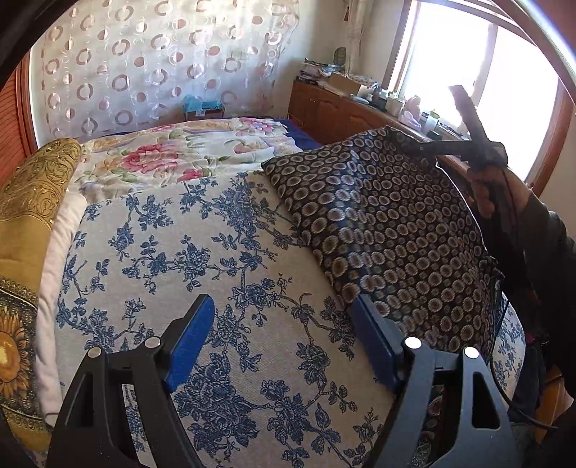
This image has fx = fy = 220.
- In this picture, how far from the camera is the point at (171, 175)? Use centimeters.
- approx. 68.4 cm
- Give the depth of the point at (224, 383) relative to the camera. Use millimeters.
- approx. 119 mm
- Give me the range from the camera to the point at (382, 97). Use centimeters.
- approx. 132.6 cm
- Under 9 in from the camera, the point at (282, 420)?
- yep
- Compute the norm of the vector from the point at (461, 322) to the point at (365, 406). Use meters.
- approx. 0.130 m
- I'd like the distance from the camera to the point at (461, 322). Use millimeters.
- approx. 157 mm
